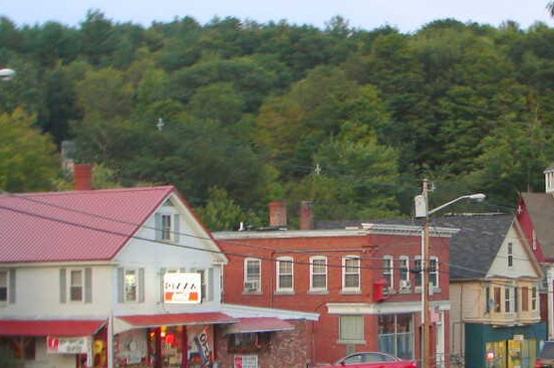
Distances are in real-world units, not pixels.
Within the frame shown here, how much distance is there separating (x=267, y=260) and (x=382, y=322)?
669 cm

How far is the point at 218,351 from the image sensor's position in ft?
142

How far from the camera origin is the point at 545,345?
27.0 metres

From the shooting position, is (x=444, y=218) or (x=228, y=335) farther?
(x=444, y=218)

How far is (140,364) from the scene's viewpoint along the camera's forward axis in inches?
1529

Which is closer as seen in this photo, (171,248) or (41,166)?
(171,248)

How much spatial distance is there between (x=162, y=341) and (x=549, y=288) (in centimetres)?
3097

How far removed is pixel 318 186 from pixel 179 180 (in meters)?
11.3

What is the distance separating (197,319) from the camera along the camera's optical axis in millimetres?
40692

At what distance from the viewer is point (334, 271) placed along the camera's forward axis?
48874mm

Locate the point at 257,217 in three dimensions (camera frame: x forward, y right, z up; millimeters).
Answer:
(74100, -1467, -2537)

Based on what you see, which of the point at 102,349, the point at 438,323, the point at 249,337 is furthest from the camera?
the point at 438,323

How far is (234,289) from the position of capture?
51.5m

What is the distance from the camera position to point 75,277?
3859 centimetres

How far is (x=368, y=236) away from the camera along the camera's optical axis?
47946 mm

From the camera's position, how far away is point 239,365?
144ft

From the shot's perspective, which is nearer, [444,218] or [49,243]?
[49,243]

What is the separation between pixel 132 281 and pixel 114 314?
1863 millimetres

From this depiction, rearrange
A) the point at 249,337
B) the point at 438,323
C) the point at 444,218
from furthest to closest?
1. the point at 444,218
2. the point at 438,323
3. the point at 249,337

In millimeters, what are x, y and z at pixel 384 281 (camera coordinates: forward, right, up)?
(47980, 5301, -4859)

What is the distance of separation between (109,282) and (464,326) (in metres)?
24.8

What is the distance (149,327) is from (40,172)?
33.4 meters

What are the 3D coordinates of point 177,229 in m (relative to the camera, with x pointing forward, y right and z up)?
(42.19, -4.26, -1.95)
